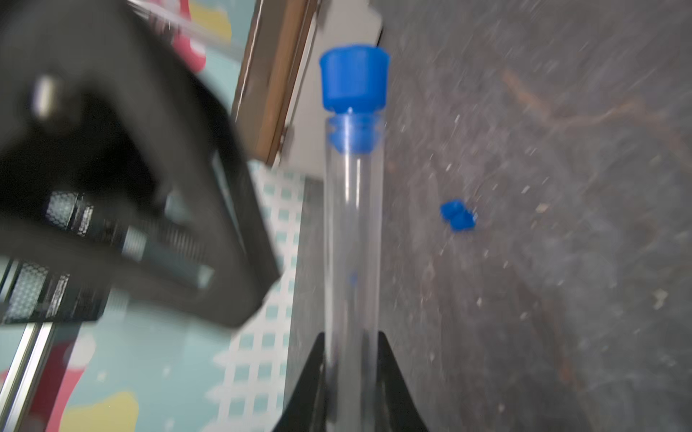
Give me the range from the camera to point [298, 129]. 44 cm.
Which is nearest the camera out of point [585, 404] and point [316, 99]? Point [585, 404].
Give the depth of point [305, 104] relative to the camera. 43 cm.
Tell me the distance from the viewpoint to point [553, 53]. 20 cm.
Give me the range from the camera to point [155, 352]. 48 cm.
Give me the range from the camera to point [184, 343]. 50 cm.
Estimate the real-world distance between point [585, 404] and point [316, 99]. 46 cm.
